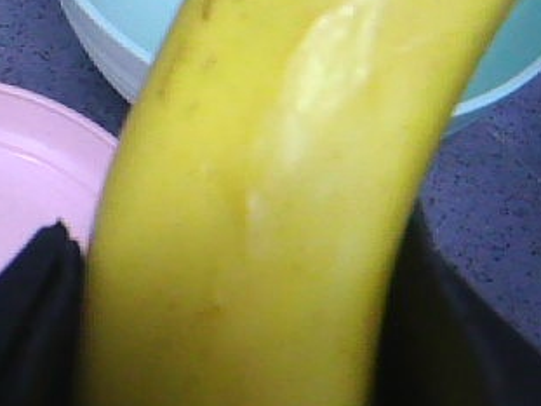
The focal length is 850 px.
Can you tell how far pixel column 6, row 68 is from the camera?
It's roughly 0.346 m from the lens.

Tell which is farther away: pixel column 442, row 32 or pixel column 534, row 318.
It's pixel column 534, row 318.

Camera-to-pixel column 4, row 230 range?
About 0.307 m from the camera.

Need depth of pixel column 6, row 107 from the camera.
0.311 m or so.

